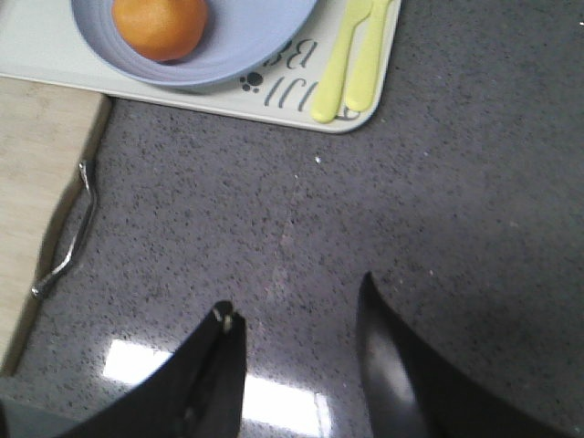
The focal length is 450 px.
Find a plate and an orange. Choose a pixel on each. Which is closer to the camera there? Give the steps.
Plate: pixel (246, 31), depth ≈ 39.8 cm
Orange: pixel (162, 29), depth ≈ 34.6 cm
Comparison: 34.6 < 39.8
Closer to the camera: orange
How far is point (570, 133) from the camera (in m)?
0.342
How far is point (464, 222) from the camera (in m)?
0.334
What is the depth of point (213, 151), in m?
0.374
